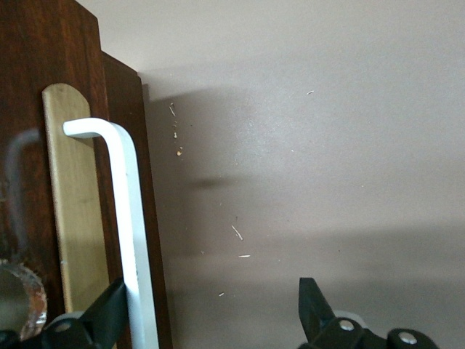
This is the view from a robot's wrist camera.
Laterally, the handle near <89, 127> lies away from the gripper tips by 6.6 centimetres left.
